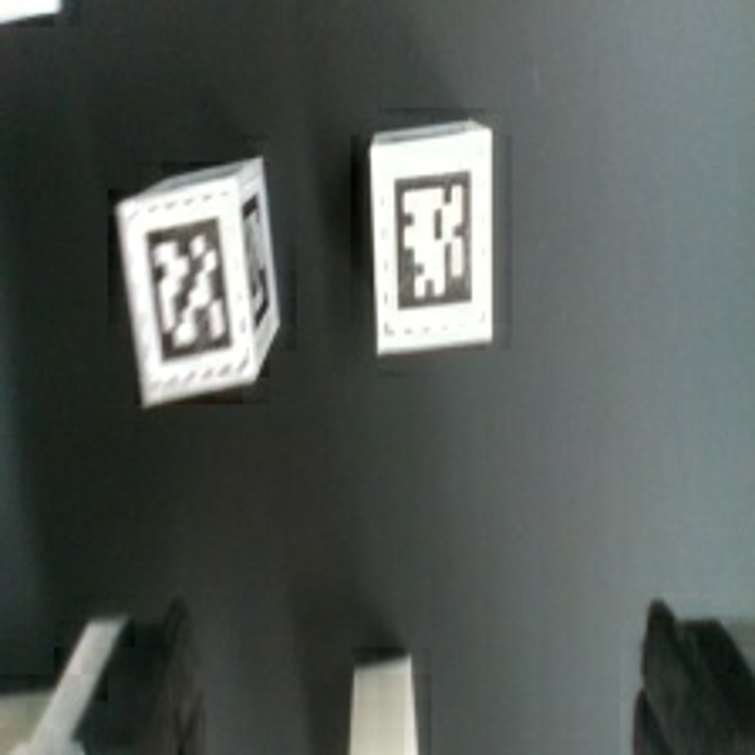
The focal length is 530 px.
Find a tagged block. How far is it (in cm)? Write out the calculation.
Pixel: (429, 187)
Endpoints: (375, 237), (490, 237)
Size in pixels = 490 - 375 = 115 px
True size: about 3.0 cm
Depth = focal length * true size / size in pixels = 530 * 3.0 / 115 = 13.8 cm
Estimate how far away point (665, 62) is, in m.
0.160
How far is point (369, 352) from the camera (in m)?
0.174
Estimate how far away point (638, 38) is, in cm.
15.9
